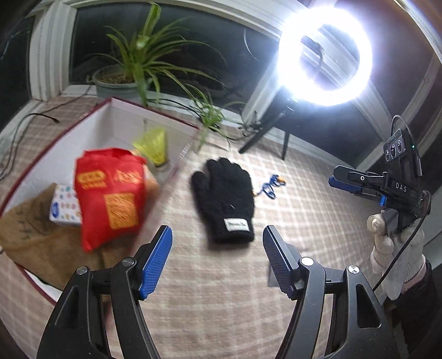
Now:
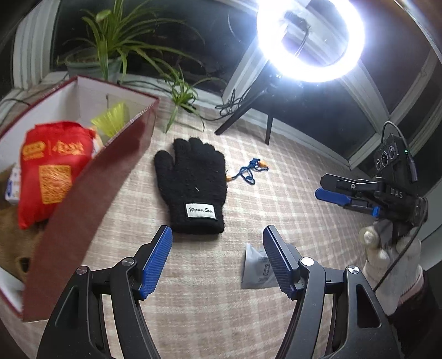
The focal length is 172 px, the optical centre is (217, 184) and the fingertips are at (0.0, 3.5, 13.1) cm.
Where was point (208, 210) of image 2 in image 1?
[242, 223]
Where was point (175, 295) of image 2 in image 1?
[218, 294]
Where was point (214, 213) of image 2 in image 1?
[247, 226]
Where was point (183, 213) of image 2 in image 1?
[224, 227]
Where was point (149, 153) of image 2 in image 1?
[186, 174]
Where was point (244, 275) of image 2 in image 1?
[270, 276]
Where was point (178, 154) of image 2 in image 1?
[212, 175]
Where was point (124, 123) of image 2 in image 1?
[165, 148]
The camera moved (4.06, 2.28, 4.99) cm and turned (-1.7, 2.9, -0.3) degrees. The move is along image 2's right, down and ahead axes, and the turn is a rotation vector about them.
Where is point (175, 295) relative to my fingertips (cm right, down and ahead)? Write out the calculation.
In image 1: (218, 294)
Lens distortion: too large to triangulate
Estimated depth ≈ 17.3 cm
Right of the camera ≈ -5.1 cm
Down from the camera ≈ 13.5 cm
Offset = (right, down, depth) − fingertips = (-5.1, 13.5, 17.3) − (0.0, 3.5, 13.1) = (-5.1, 10.0, 4.2) cm
Between the fingers? no
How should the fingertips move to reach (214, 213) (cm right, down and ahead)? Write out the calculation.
In image 1: (247, 226)
Lens distortion: small
Without the rotation = (247, 226) rotated by (1.7, -2.9, 0.3) degrees = (238, 220)
Parallax in x = 238 − 214 = 24 px
Pixels from centre = 238 − 217 = 21 px
Depth = (focal length × move right − pixels from centre × move ahead) ÷ parallax = (172 × 4.06 − 21 × 4.99) ÷ 24 = (698.32 − 104.79) ÷ 24 = 593.53 ÷ 24 = 24.7 cm
Right of the camera = (x − centre x) × depth ÷ focal length = (214 − 217) × 24.7 ÷ 172 = -0.4 cm
Down from the camera = (y − centre y) × depth ÷ focal length = (213 − 184) × 24.7 ÷ 172 = 4.2 cm
Offset = (right, down, depth) − fingertips = (-0.4, 4.2, 24.7) − (0.0, 3.5, 13.1) = (-0.4, 0.7, 11.6) cm
Between the fingers? no
